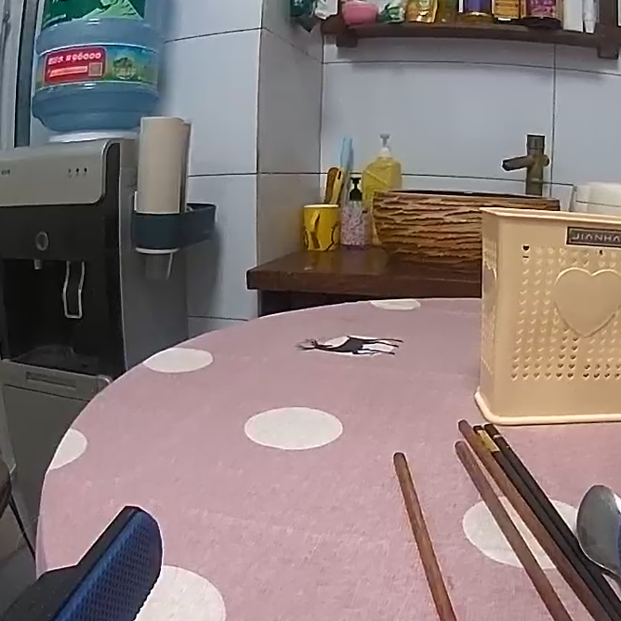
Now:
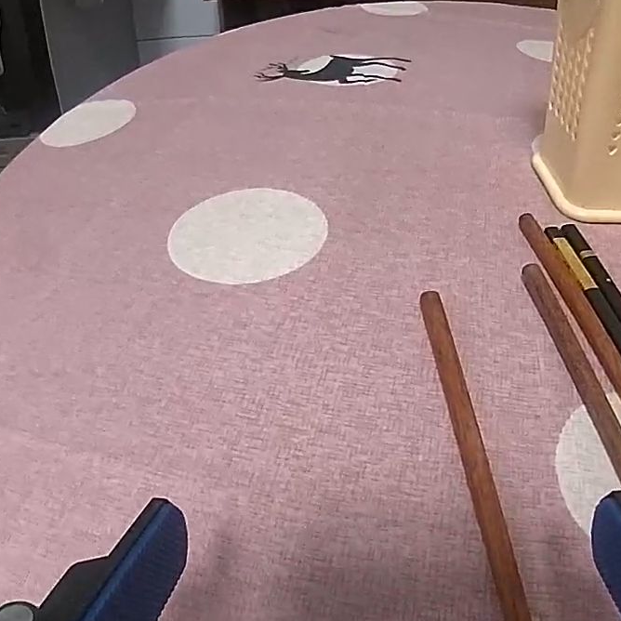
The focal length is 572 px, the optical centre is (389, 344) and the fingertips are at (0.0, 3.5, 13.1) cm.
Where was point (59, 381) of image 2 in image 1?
[178, 483]
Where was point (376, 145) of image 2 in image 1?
[375, 390]
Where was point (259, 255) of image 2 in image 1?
[301, 438]
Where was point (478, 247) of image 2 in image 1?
[431, 439]
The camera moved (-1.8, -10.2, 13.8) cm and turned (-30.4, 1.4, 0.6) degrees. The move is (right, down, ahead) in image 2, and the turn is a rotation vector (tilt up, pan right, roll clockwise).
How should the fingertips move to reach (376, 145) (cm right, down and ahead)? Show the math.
Match in image 1: (375, 390)
Lens distortion: too large to triangulate
Depth by eye ≈ 29.3 cm
Right of the camera ≈ -0.7 cm
Down from the camera ≈ -10.7 cm
Offset = (right, down, depth) − fingertips = (-0.7, -10.7, 29.3) − (0.0, 3.5, 13.1) = (-0.7, -14.2, 16.2) cm
Would closing now pinch that exact spot? no
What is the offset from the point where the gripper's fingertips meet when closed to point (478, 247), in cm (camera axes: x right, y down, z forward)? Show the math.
Match in image 1: (431, 439)
Lens distortion: small
Corrected for the turn = (431, 439) rotated by (30.4, -1.4, -0.6) degrees = (418, 124)
Parallax in y = 124 − 247 = -123 px
Pixels from centre = 124 − 344 = -220 px
Depth = (focal length × move down − pixels from centre × move ahead) ÷ parallax = (572 × (-10.2) − (-220) × 13.8) ÷ (-123) = (-5834.4 − (-3036)) ÷ (-123) = -2798.4 ÷ (-123) = 22.8 cm
Right of the camera = (x − centre x) × depth ÷ focal length = (478 − 389) × 22.8 ÷ 572 = 3.5 cm
Down from the camera = (y − centre y) × depth ÷ focal length = (247 − 344) × 22.8 ÷ 572 = -3.9 cm
Offset = (right, down, depth) − fingertips = (3.5, -3.9, 22.8) − (0.0, 3.5, 13.1) = (3.5, -7.4, 9.7) cm
Would closing now pinch that exact spot? no
